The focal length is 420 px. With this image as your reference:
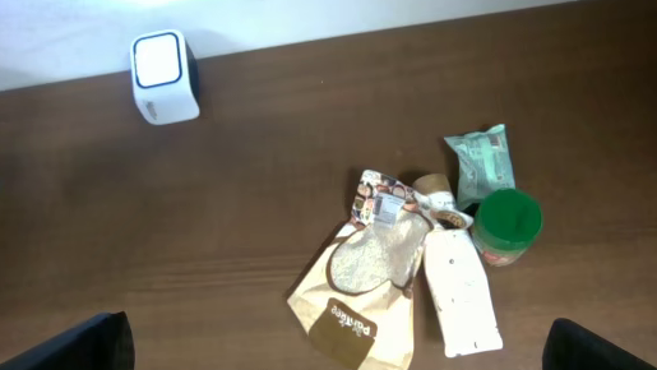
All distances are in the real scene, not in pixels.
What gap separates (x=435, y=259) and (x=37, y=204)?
592 millimetres

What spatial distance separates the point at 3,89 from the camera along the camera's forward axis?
2.509 feet

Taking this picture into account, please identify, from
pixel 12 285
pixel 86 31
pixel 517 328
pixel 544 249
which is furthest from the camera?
pixel 86 31

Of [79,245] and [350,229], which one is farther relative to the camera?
[79,245]

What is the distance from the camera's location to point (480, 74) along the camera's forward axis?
64.4 cm

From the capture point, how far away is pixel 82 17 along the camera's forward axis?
0.651 metres

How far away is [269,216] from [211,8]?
0.351 metres

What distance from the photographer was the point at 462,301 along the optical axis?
45.4 cm

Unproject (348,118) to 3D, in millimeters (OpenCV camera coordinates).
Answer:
(31, -102, 634)

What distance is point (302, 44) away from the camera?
28.44 inches

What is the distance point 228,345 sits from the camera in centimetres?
49.4

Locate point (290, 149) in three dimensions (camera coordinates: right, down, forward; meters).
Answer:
(-0.057, -0.052, 0.619)

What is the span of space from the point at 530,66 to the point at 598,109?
0.117 m

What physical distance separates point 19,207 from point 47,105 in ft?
0.670

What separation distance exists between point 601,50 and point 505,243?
415mm

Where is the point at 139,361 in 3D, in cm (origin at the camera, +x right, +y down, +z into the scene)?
(-22.9, 21.5, 49.7)

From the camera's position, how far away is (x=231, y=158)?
2.050ft

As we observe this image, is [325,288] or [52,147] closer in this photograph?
[325,288]

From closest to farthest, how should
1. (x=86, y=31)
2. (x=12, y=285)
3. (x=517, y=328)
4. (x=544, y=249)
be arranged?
(x=517, y=328)
(x=544, y=249)
(x=12, y=285)
(x=86, y=31)

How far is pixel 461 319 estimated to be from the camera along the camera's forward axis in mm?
448

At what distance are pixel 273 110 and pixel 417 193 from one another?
0.283 metres

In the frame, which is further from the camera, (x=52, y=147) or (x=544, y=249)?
(x=52, y=147)

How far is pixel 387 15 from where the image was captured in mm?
692
